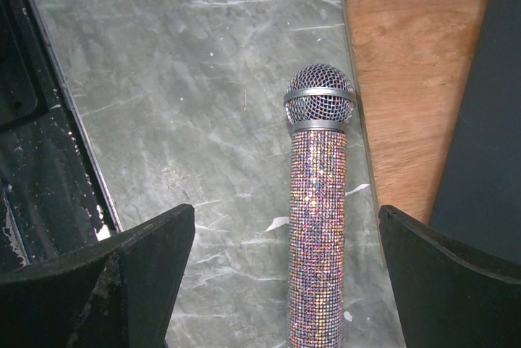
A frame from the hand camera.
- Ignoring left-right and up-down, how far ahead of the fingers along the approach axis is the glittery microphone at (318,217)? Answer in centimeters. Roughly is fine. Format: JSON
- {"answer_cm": 3}
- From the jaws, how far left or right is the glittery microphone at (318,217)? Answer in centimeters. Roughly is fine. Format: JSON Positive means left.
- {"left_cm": -2}
